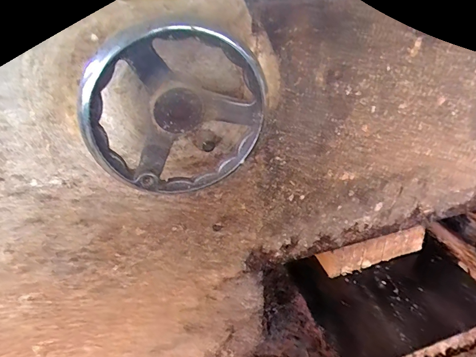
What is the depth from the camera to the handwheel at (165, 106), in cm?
31.5
